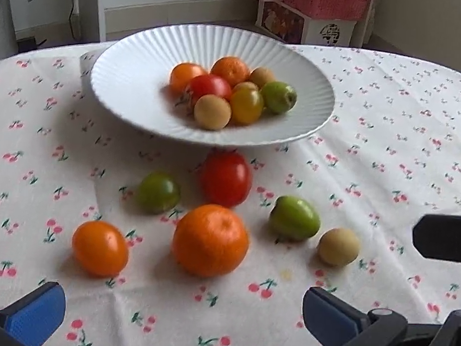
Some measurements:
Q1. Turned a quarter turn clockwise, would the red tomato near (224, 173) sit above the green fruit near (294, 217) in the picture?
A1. Yes

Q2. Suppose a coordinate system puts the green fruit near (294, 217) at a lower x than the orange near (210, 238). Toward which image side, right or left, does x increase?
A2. Left

